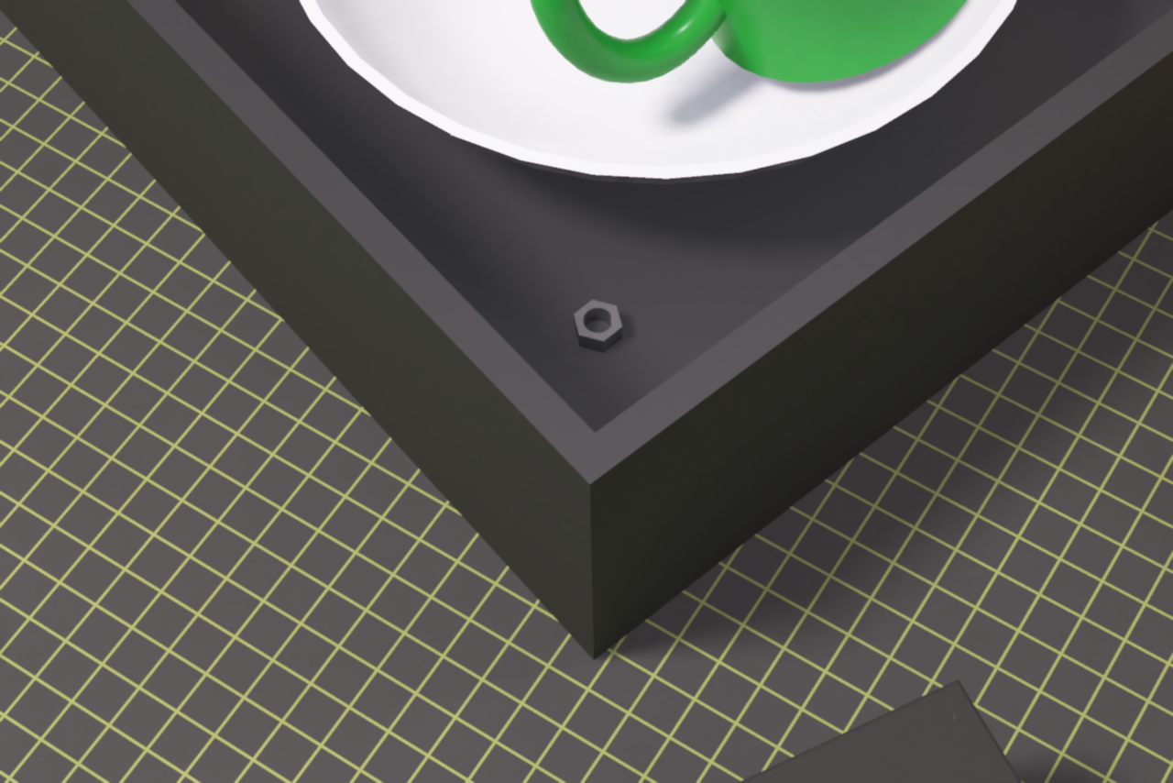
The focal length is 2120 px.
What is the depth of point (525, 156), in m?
0.442
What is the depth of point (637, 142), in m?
0.485
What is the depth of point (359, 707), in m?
0.427
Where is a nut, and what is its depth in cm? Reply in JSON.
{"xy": [597, 314], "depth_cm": 46.8}
